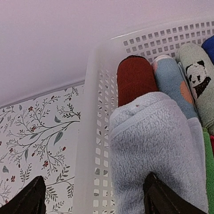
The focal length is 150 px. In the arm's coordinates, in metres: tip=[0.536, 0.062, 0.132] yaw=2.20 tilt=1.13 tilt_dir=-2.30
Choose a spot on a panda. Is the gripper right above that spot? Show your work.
Panda: at (204, 89)
Going straight down, the gripper lands at: (132, 191)
Error right in the image ≈ 0.121 m
Error up in the image ≈ 0.090 m
Image right, in the arm's axes = (cos(yaw), sin(yaw)) = (cos(2.20), sin(2.20)) = (-0.589, 0.808)
Image up, in the arm's axes = (-sin(yaw), cos(yaw)) = (-0.808, -0.589)
Move = error right * image right + error up * image up = 0.121 * (-0.589, 0.808) + 0.090 * (-0.808, -0.589) = (-0.144, 0.045) m
New position = tip + move = (0.536, 0.062) + (-0.144, 0.045) = (0.392, 0.107) m
Distance to move = sqrt((-0.144)^2 + 0.045^2) = 0.151 m
Lined up (within 0.02 m)? 0.151 >= 0.02, so no
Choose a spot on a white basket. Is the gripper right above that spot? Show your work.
White basket: at (94, 89)
Going straight down, the gripper lands at: (132, 191)
Error right in the image ≈ -0.009 m
Error up in the image ≈ 0.109 m
Image right, in the arm's axes = (cos(yaw), sin(yaw)) = (cos(2.20), sin(2.20)) = (-0.589, 0.808)
Image up, in the arm's axes = (-sin(yaw), cos(yaw)) = (-0.808, -0.589)
Move = error right * image right + error up * image up = -0.009 * (-0.589, 0.808) + 0.109 * (-0.808, -0.589) = (-0.083, -0.071) m
New position = tip + move = (0.536, 0.062) + (-0.083, -0.071) = (0.453, -0.009) m
Distance to move = sqrt((-0.083)^2 + (-0.071)^2) = 0.109 m
Lined up (within 0.02 m)? 0.109 >= 0.02, so no
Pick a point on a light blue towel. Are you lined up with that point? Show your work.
Light blue towel: at (155, 147)
Going straight down, the gripper lands at: (132, 191)
Error right in the image ≈ 0.043 m
Error up in the image ≈ 0.018 m
Image right, in the arm's axes = (cos(yaw), sin(yaw)) = (cos(2.20), sin(2.20)) = (-0.589, 0.808)
Image up, in the arm's axes = (-sin(yaw), cos(yaw)) = (-0.808, -0.589)
Move = error right * image right + error up * image up = 0.043 * (-0.589, 0.808) + 0.018 * (-0.808, -0.589) = (-0.040, 0.024) m
New position = tip + move = (0.536, 0.062) + (-0.040, 0.024) = (0.496, 0.086) m
Distance to move = sqrt((-0.040)^2 + 0.024^2) = 0.047 m
Lined up (within 0.02 m)? 0.047 >= 0.02, so no
